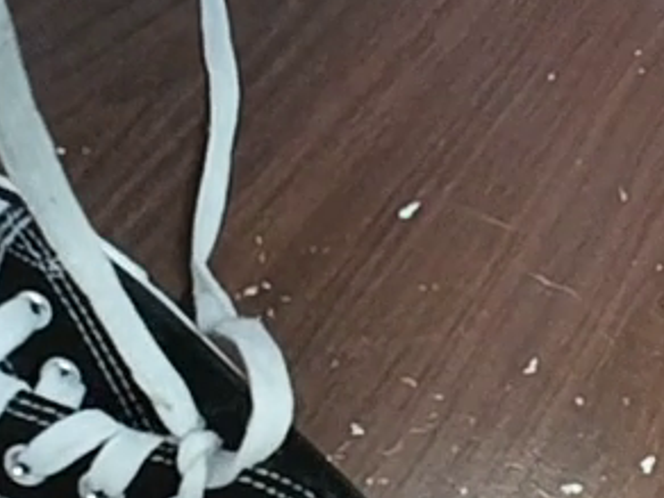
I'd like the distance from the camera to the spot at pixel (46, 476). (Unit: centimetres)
Maybe 14.3 cm.
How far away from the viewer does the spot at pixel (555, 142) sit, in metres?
0.286 m from the camera.
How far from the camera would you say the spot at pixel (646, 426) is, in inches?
Roughly 9.5 in from the viewpoint.
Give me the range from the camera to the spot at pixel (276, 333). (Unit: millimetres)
Its depth is about 219 mm.
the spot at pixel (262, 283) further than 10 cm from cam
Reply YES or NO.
YES
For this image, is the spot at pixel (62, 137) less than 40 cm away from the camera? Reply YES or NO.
YES
